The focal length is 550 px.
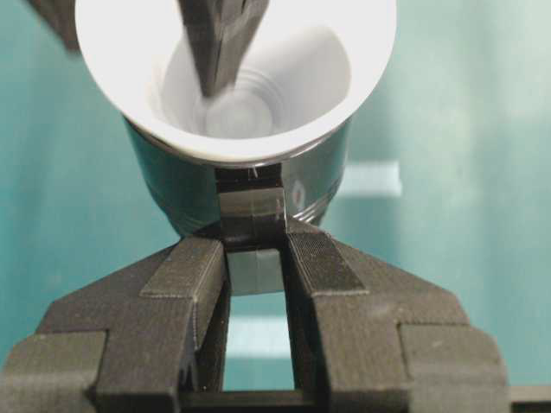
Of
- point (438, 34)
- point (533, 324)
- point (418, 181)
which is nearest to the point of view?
point (533, 324)

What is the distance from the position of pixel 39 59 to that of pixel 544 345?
347mm

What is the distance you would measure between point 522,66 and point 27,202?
0.312 m

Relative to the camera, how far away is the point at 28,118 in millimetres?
344

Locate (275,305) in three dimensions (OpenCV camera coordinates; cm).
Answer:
(0.0, 5.2, 29.0)

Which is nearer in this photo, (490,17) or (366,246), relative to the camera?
(366,246)

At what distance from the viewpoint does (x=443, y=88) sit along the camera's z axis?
0.338 metres

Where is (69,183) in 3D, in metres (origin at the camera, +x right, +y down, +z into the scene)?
(-0.123, -0.014, 0.326)

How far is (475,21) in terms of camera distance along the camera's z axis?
1.167 feet

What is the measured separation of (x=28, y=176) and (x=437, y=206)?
0.241 m

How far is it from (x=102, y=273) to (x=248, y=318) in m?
0.086

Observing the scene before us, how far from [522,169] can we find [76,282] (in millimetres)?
260

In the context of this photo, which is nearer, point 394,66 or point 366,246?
point 366,246

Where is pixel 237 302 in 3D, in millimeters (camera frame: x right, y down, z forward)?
(-20, 51, 293)

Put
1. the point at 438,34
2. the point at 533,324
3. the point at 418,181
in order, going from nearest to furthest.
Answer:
1. the point at 533,324
2. the point at 418,181
3. the point at 438,34

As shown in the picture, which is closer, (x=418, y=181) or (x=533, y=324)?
(x=533, y=324)

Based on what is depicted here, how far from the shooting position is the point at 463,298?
0.951ft

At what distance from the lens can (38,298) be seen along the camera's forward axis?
30.1 cm

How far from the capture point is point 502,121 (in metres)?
0.328

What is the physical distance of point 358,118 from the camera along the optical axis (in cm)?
33.3

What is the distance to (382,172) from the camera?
319 millimetres

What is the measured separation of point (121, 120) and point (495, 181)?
22.6 cm

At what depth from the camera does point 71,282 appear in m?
0.303
